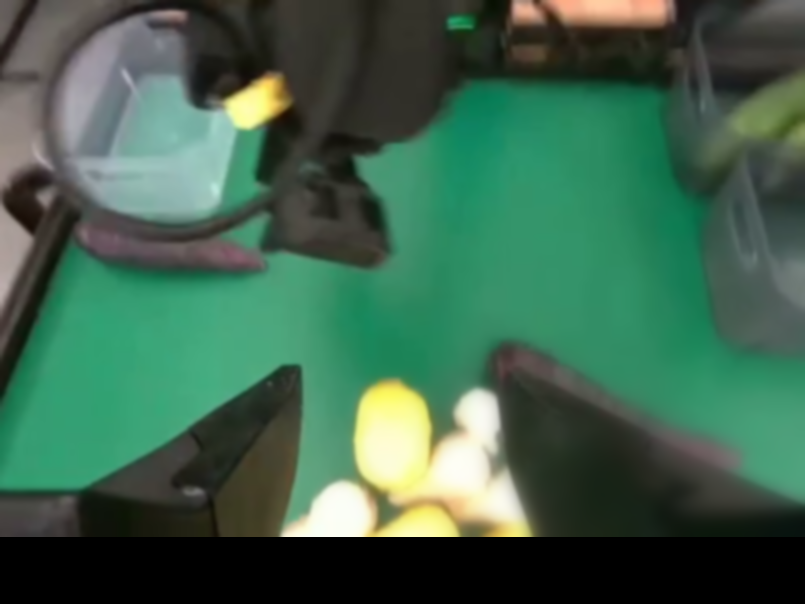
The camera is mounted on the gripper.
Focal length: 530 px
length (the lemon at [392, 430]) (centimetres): 7.2
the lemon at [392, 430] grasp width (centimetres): 5.0
